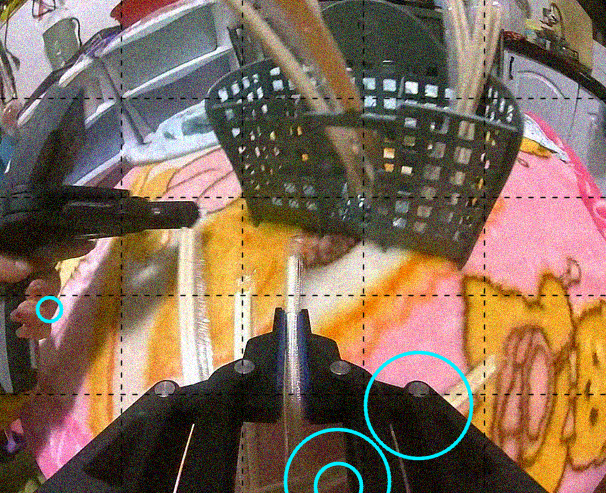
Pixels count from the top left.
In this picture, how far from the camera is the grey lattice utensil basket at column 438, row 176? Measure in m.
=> It's 0.121 m away.
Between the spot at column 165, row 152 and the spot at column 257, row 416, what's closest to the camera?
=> The closer one is the spot at column 257, row 416.
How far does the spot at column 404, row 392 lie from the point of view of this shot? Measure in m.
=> Somewhere near 0.068 m.
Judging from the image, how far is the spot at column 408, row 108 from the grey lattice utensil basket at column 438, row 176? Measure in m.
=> My estimate is 0.042 m.
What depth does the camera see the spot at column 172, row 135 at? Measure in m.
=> 0.390 m or so.
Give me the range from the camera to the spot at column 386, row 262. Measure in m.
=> The depth is 0.171 m.
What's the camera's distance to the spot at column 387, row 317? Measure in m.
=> I'd say 0.146 m.
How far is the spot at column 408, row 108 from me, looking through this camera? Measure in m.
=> I'd say 0.098 m.
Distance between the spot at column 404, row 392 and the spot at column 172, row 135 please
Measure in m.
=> The distance is about 0.488 m.
